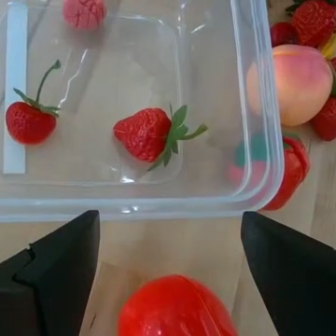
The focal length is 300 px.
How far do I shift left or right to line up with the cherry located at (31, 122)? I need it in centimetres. 7.3 centimetres to the left
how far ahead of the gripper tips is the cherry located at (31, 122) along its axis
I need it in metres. 0.069 metres
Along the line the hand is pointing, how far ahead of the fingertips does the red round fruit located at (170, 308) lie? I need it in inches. 0.5 inches
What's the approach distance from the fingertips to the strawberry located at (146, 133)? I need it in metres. 0.073 metres
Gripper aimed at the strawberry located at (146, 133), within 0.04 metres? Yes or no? yes
